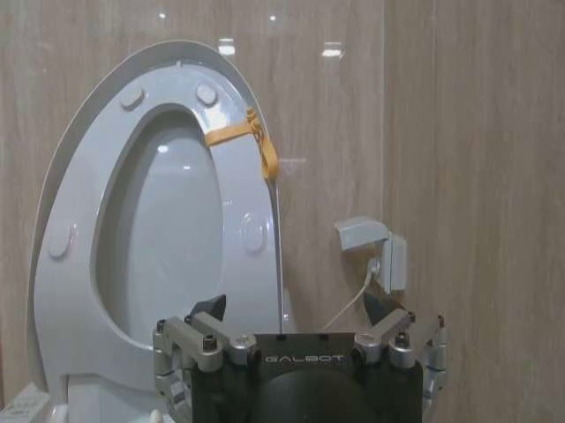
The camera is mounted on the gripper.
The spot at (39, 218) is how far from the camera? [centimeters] It's roughly 44.5 centimeters from the lens.
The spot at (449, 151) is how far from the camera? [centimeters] It's roughly 48.0 centimeters from the lens.
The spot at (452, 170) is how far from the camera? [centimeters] It's roughly 47.2 centimeters from the lens.
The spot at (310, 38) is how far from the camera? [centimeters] It's roughly 76.4 centimeters from the lens.
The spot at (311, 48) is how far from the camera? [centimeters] It's roughly 76.5 centimeters from the lens.
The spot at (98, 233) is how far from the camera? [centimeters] It's roughly 44.4 centimeters from the lens.
